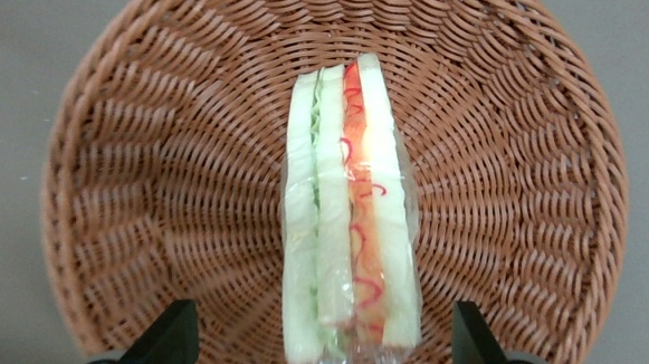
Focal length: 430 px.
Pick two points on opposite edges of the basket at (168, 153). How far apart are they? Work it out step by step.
Physical size ≈ 28.8 cm
Edges: (45, 176), (626, 176)
Apparent size = 626 - 45 = 581 px
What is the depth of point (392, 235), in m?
0.158
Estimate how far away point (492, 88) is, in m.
0.250
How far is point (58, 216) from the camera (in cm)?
21.6
